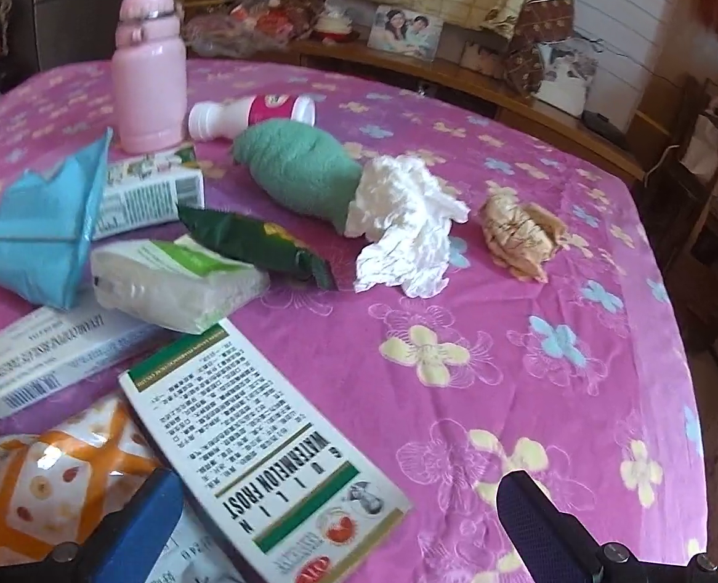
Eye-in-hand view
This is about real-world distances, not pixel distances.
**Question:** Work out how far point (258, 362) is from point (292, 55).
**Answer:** 1363 mm

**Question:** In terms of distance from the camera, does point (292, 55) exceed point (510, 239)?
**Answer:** Yes

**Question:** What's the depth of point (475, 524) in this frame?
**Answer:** 124 mm

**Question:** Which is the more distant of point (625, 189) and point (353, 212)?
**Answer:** Point (625, 189)

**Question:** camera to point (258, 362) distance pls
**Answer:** 129 mm

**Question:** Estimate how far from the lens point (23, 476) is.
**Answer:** 75 mm

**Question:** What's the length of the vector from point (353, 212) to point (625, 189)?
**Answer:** 521 mm

